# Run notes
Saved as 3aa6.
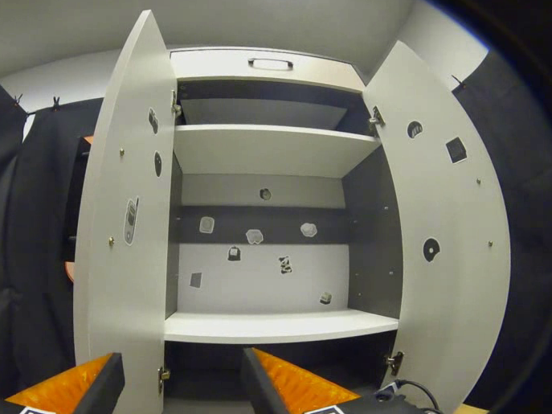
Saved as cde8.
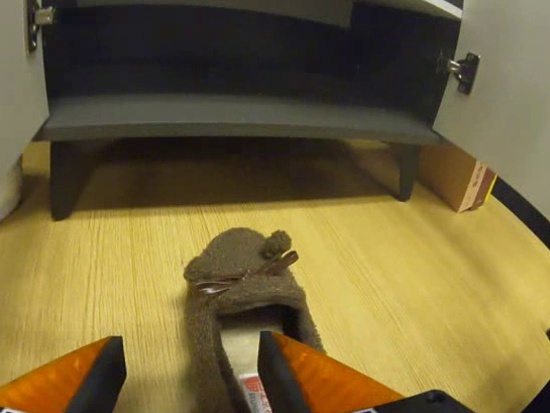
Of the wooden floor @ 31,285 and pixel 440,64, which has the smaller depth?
The wooden floor @ 31,285, by the look of it.
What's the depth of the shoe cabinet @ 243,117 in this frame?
Its depth is about 11.3 inches.
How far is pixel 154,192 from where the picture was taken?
I'd estimate 14.1 inches.
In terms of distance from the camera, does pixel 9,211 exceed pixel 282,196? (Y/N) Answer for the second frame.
N
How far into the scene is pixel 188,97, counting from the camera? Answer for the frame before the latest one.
24.6 inches or so.
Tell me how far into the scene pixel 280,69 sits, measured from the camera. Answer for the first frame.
24.7 inches.
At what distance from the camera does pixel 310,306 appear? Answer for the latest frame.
It's 11.0 inches away.
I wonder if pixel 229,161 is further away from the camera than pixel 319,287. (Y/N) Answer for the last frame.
Y
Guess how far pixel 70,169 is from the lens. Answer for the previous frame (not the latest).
I'd estimate 31.4 inches.
